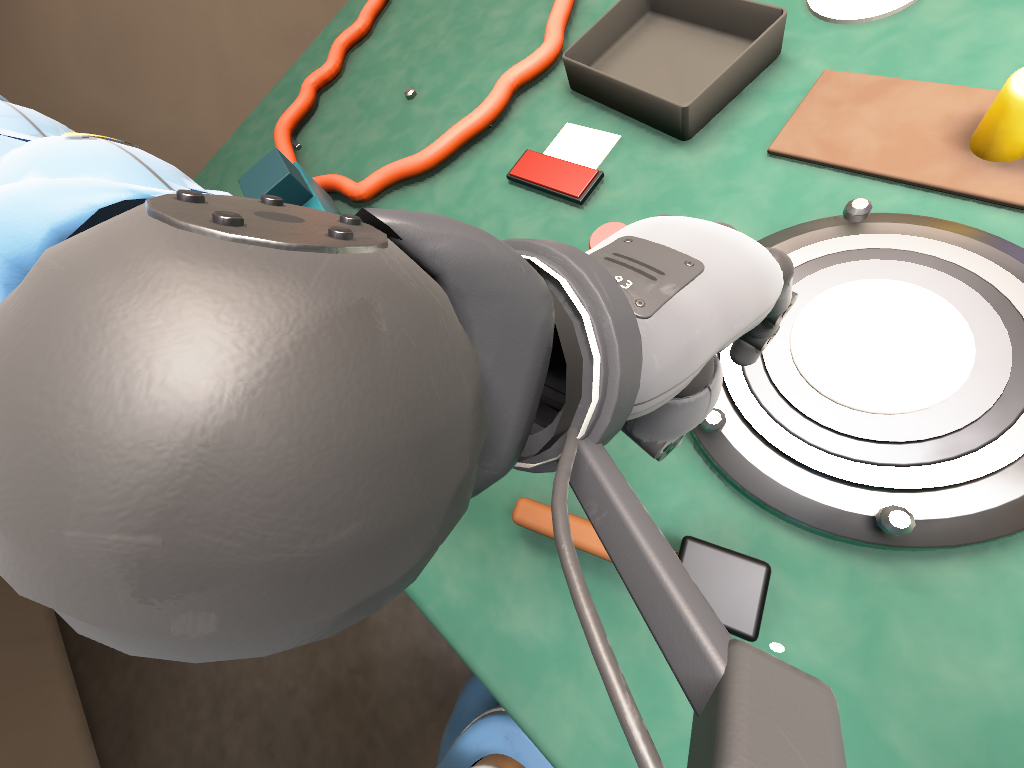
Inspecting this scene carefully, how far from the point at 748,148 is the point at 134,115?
2.254 m

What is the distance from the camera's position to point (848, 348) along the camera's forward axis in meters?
0.349

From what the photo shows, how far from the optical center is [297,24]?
1972 millimetres

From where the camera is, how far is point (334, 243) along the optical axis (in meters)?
0.058

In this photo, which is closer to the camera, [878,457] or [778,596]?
[878,457]

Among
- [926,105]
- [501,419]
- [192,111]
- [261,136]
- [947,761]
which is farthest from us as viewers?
[192,111]

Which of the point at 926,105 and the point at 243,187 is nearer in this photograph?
the point at 926,105

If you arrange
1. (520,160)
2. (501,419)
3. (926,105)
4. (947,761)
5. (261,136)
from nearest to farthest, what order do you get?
(501,419), (947,761), (926,105), (520,160), (261,136)

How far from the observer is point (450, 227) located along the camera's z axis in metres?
0.082

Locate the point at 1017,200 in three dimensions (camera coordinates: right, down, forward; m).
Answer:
(0.433, -0.157, 0.385)

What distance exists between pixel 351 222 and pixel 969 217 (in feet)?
1.835

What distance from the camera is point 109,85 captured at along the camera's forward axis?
1.652 metres

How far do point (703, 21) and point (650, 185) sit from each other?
0.255m

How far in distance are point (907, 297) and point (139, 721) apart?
6.968ft

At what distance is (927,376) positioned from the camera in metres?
0.325

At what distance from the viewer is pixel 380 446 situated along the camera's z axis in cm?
5.3

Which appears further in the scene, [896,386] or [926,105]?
[926,105]

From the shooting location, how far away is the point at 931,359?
32.7 centimetres

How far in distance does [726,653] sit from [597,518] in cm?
3.5

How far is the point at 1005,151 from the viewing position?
39.2 cm

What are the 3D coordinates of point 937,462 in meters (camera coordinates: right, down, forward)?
(0.299, 0.055, 0.316)

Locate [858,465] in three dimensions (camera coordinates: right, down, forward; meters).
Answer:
(0.256, 0.060, 0.333)

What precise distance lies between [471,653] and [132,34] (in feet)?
7.749
